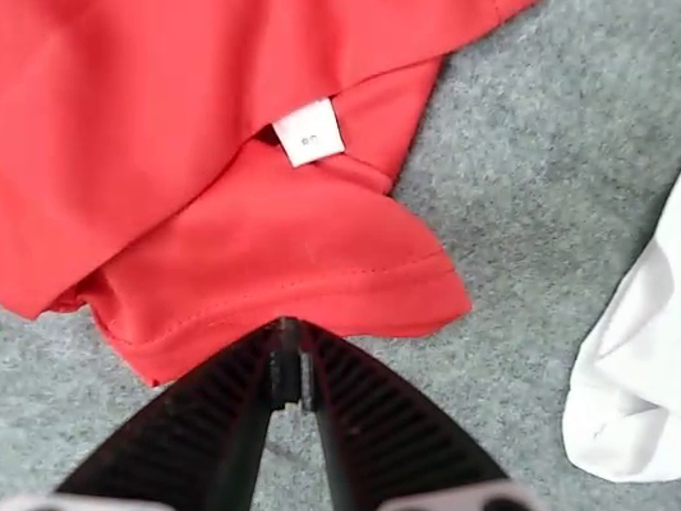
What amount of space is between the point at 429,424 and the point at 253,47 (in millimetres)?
98

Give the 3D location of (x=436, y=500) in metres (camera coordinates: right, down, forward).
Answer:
(0.013, 0.032, 0.079)

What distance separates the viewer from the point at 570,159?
0.163 meters

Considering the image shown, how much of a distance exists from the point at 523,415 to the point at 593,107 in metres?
0.093

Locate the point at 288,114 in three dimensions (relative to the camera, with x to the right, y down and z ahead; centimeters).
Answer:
(-1.4, -3.6, 14.8)

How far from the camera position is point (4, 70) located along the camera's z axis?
126mm

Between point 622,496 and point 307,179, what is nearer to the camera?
point 307,179

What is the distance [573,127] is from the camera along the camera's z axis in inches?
6.34

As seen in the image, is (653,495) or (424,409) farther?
(653,495)

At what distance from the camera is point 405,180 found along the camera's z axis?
166 mm

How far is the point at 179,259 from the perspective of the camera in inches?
5.83

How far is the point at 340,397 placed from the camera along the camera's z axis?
105mm

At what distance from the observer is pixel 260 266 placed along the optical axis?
0.153 metres

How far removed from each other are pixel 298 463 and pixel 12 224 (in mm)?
113

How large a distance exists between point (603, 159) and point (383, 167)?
0.062m

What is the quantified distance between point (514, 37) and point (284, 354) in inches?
4.08

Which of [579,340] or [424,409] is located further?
[579,340]

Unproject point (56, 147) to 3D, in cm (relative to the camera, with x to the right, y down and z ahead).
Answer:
(-6.3, -2.4, 12.7)

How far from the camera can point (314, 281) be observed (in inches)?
6.21

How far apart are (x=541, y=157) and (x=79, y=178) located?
12.0 centimetres

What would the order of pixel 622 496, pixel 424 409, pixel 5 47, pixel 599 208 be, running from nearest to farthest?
pixel 424 409
pixel 5 47
pixel 599 208
pixel 622 496

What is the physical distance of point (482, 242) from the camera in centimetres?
17.0

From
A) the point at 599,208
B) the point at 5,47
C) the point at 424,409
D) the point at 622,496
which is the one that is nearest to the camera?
the point at 424,409
